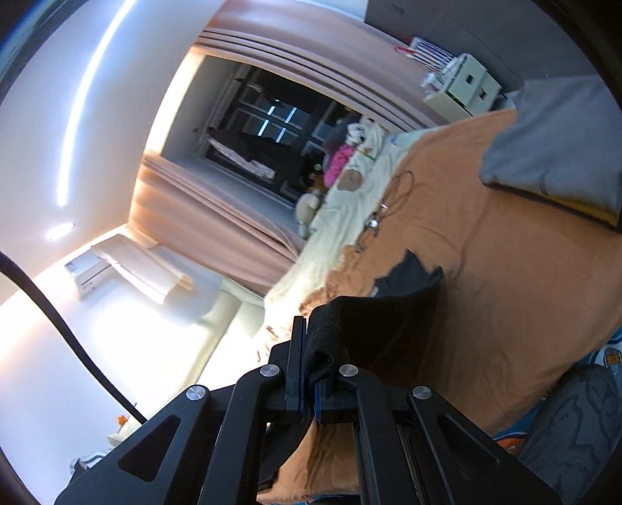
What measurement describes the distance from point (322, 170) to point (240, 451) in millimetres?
2406

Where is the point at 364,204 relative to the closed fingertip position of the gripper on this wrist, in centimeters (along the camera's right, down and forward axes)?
(31.9, -38.5, 122.9)

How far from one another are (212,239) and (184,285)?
487 millimetres

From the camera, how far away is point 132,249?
1.885 meters

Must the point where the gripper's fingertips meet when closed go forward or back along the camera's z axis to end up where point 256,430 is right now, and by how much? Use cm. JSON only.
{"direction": "back", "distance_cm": 7.3}

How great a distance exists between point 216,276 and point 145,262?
737 mm

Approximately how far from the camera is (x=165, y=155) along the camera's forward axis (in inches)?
79.55

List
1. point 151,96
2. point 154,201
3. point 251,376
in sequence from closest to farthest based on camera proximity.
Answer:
point 251,376
point 151,96
point 154,201

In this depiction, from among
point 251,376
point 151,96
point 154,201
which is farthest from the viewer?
point 154,201

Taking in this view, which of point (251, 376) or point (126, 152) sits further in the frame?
point (126, 152)

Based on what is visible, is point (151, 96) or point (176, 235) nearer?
point (151, 96)

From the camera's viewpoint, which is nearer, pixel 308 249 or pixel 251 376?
pixel 251 376

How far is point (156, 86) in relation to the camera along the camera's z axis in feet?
4.186

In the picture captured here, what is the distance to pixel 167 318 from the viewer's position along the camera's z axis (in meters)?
1.722

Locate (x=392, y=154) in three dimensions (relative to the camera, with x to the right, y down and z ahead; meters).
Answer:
(0.467, -0.617, 1.226)

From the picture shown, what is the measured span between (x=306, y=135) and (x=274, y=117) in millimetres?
429

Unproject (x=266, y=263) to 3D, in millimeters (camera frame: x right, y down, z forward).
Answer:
(-355, -19, 2095)

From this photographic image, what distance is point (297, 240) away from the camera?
194.9 cm

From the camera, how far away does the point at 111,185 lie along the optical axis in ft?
5.011

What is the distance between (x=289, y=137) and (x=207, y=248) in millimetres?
1486

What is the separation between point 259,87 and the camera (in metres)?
1.878

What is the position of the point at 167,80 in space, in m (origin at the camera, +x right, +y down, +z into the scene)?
(-1.123, -1.482, 1.334)

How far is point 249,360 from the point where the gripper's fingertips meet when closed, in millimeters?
1461

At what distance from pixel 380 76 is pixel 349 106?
32.2cm

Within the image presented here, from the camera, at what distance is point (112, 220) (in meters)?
1.764

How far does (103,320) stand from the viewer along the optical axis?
1384mm

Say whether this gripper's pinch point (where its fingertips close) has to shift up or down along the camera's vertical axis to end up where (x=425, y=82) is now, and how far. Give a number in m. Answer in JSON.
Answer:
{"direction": "up", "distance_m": 1.133}
